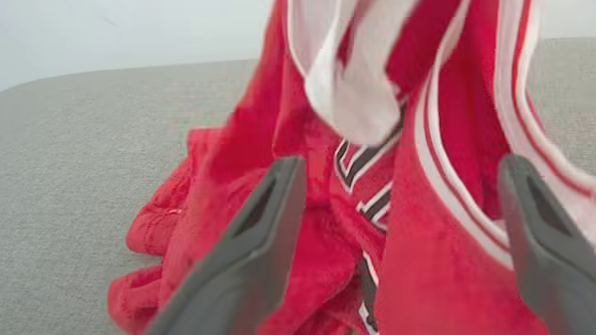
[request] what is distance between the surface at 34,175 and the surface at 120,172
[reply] ~3.2 in
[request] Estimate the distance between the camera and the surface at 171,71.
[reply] ~21.7 in
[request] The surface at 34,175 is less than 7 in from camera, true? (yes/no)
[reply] no
